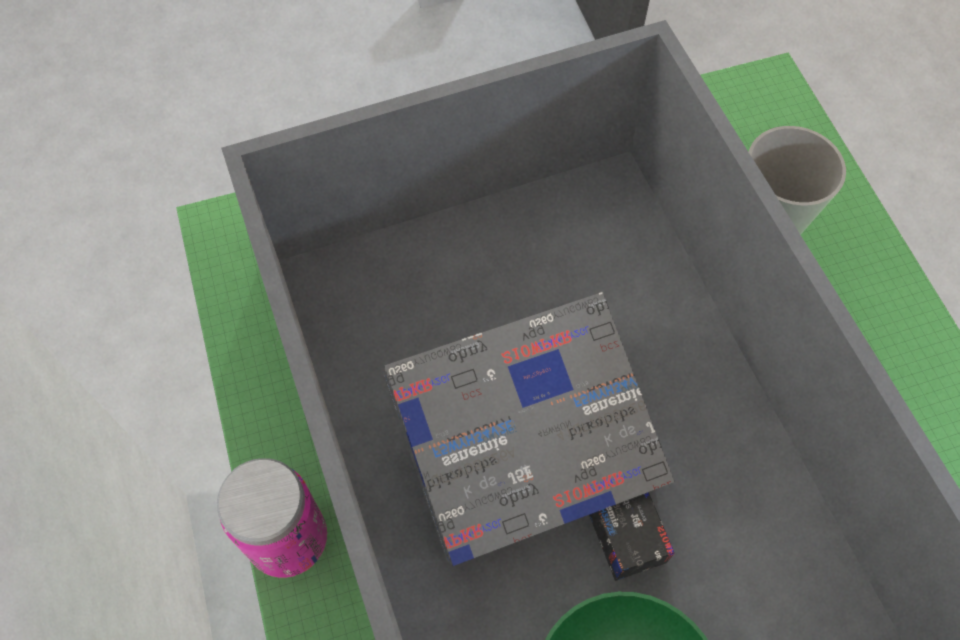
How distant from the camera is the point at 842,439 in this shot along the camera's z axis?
739mm

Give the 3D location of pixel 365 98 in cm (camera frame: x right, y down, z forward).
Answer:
(-25.0, -48.4, 204.5)

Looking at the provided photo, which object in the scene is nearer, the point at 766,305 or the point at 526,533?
the point at 526,533

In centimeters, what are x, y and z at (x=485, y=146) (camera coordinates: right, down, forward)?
(0.5, -16.1, 86.8)

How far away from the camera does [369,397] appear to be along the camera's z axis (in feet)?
2.762

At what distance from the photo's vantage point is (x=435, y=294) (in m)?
0.890

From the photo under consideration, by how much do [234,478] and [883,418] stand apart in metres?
0.473

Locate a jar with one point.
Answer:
(272,517)

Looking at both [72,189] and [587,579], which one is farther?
[72,189]

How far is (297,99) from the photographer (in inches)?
80.43

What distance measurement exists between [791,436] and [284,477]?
43.8 centimetres

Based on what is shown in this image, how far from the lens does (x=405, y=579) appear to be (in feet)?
2.523

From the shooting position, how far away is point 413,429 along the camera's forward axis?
73.6 centimetres

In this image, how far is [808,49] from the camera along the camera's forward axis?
2118 mm

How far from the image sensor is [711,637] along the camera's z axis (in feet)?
2.460

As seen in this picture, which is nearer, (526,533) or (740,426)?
(526,533)

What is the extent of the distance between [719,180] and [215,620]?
1.160 m

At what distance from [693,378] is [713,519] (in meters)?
0.130
